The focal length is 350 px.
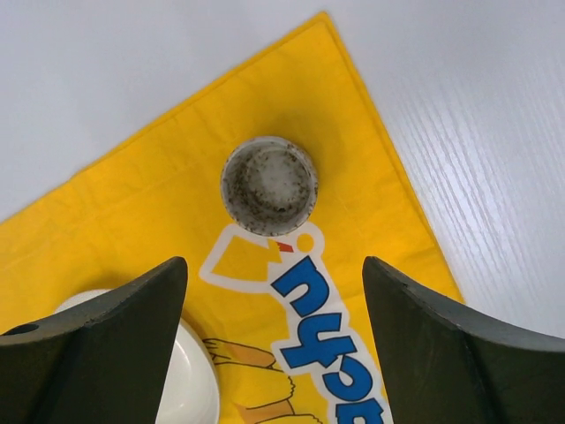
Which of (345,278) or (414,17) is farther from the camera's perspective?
(345,278)

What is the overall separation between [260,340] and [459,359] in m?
0.271

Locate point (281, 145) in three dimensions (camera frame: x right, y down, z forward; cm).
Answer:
(-0.1, -4.8, 24.0)

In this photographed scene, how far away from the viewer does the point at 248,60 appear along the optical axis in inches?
10.53

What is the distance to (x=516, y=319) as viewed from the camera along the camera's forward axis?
0.266 m

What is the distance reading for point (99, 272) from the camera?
346 millimetres

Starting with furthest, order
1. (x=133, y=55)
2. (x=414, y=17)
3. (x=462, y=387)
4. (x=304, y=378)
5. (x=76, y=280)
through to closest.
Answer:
(x=76, y=280), (x=304, y=378), (x=133, y=55), (x=414, y=17), (x=462, y=387)

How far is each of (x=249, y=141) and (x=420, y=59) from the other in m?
0.134

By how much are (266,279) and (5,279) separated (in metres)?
0.301

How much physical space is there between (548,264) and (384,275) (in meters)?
0.209

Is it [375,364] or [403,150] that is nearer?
[403,150]

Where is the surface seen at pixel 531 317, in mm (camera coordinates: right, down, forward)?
(192, 79, 263)

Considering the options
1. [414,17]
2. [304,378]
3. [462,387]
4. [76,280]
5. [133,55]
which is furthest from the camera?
[76,280]

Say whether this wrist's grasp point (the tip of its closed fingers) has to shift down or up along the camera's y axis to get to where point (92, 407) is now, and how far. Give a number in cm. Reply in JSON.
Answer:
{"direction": "down", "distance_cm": 2.2}

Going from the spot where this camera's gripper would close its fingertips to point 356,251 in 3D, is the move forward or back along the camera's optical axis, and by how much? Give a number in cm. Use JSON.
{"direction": "forward", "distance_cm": 13.3}

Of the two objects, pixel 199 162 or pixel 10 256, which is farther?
pixel 10 256

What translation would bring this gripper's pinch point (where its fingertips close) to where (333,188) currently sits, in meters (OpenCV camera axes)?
(0.044, -0.041, 0.126)

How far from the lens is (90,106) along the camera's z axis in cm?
30.7

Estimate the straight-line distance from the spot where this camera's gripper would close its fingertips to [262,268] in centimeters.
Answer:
15.8

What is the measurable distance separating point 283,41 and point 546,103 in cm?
18.8

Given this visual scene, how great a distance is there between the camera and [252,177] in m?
0.284

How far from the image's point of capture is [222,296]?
0.320m

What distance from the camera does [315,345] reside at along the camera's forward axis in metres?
0.309

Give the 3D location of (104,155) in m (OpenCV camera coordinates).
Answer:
(-0.163, -0.054, 0.316)

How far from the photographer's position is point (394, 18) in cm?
24.0

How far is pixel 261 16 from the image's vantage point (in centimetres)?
25.8
